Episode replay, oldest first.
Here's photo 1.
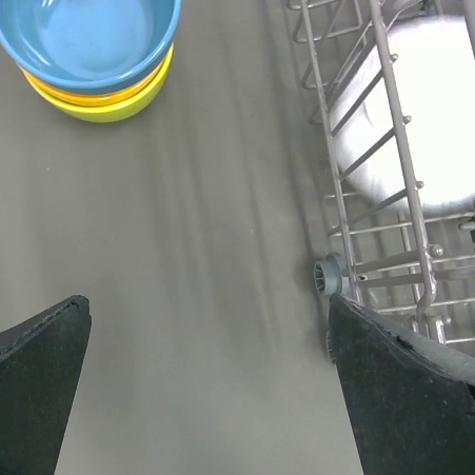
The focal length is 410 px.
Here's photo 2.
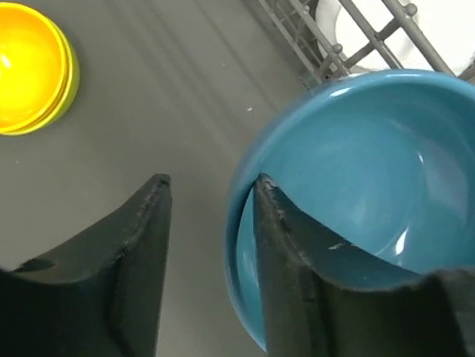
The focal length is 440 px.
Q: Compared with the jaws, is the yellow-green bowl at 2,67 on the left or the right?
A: Left.
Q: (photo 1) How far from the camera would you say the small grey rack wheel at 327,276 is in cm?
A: 29.8 centimetres.
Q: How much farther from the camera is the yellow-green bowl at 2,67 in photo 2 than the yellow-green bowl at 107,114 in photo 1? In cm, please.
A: 9.9 centimetres.
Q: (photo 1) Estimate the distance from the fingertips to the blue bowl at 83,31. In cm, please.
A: 23.2 centimetres.
